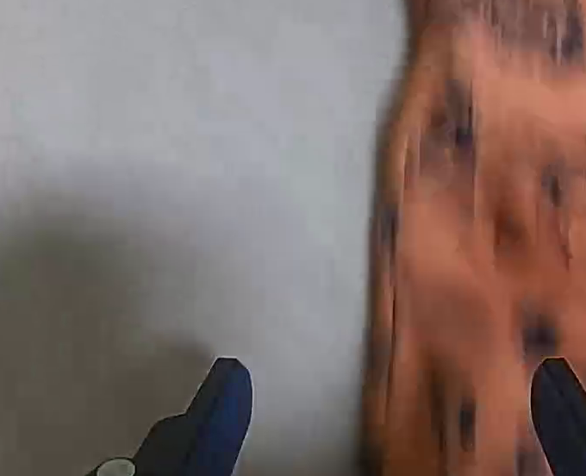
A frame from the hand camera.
How far off is the point at (87, 366) from whoever took this picture?
Answer:
0.166 meters
Checking: how far is the point at (38, 422) from the pale quilted bed seen at (44, 68)?
Answer:
0.151 meters
how far is it the point at (40, 50) to the point at (87, 366)
Answer:
0.149 meters
